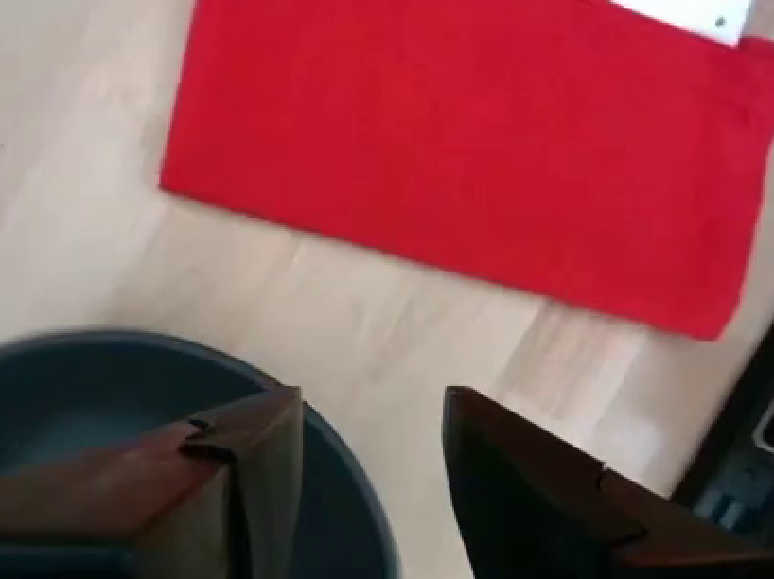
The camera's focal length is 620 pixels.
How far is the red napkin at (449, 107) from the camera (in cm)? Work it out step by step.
True size ~ 23.3 cm
Endpoints: (190, 36), (761, 194)
Apparent size = sqrt((761 - 190)**2 + (194 - 36)**2) = 592 px
Depth = focal length * true size / apparent size = 620 * 23.3 / 592 = 24.4 cm
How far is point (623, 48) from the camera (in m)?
0.24
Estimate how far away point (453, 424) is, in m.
0.10
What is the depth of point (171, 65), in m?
0.22
